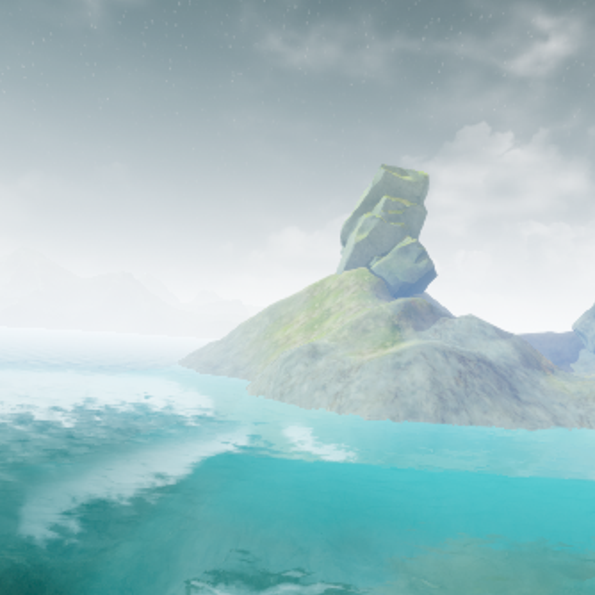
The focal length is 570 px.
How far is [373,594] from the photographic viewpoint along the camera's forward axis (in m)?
22.0

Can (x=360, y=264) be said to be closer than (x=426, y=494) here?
No

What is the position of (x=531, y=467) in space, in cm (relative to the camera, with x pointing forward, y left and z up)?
(2833, -1176, -861)

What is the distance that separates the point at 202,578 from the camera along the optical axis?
24220 millimetres

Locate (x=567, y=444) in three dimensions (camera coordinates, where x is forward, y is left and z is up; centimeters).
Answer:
(3250, -1551, -854)

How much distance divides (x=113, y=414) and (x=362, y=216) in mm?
36153

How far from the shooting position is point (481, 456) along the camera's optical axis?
29.8 meters

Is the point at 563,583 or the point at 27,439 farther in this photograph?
the point at 27,439

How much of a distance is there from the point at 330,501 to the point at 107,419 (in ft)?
107

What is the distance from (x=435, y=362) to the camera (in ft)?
119

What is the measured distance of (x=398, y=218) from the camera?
67.0 m

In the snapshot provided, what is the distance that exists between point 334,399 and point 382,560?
12.4 m

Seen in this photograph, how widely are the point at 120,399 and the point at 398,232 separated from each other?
36.0 meters

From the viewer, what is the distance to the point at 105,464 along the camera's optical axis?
121 feet

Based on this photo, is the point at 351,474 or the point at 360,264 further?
the point at 360,264

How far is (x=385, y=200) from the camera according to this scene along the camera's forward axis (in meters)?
67.7

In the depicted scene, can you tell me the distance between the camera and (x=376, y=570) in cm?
2372

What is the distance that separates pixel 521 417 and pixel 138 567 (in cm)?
2300

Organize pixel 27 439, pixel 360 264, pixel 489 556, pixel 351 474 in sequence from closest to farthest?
pixel 489 556, pixel 351 474, pixel 27 439, pixel 360 264

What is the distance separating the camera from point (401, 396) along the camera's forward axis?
113ft

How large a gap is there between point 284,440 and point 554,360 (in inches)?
1561

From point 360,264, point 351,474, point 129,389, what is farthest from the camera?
point 360,264

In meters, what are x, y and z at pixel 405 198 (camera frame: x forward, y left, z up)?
(69.27, -13.01, 11.71)
